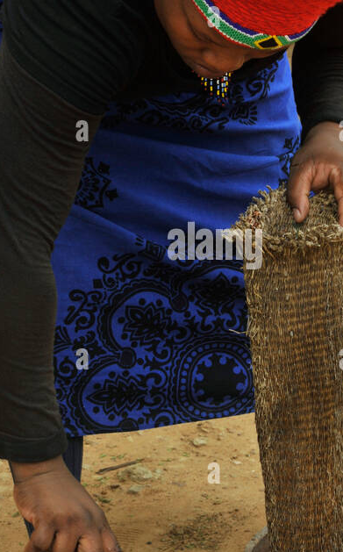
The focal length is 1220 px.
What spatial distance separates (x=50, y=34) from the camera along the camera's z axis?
170 centimetres

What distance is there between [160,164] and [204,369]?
46 cm

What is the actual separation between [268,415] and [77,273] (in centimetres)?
53

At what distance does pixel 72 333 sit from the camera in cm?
242

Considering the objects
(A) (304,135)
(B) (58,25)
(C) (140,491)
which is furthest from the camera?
(C) (140,491)

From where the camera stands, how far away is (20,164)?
1754 millimetres

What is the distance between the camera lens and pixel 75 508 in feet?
6.23

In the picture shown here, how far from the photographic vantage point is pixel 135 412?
2510 millimetres

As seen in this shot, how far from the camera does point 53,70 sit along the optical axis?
1.72 metres

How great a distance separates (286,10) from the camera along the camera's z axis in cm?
162

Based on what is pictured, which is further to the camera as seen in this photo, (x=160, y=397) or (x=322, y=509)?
(x=160, y=397)

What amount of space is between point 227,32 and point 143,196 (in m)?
0.69

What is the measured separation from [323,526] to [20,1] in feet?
3.35

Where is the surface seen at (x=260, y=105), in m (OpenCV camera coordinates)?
(0.17, -0.33, 2.37)

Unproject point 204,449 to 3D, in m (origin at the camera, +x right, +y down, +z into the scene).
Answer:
(0.10, 0.51, 3.55)

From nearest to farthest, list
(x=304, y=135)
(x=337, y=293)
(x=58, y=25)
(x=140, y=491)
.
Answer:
1. (x=58, y=25)
2. (x=337, y=293)
3. (x=304, y=135)
4. (x=140, y=491)

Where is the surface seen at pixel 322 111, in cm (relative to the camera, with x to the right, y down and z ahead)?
(29, -32, 236)

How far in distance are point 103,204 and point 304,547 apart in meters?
0.75

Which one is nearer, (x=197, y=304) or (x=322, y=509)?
(x=322, y=509)

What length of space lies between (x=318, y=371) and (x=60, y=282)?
0.60m

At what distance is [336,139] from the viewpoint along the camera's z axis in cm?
230

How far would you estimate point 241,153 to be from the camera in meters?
2.40

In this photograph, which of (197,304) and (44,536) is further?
(197,304)
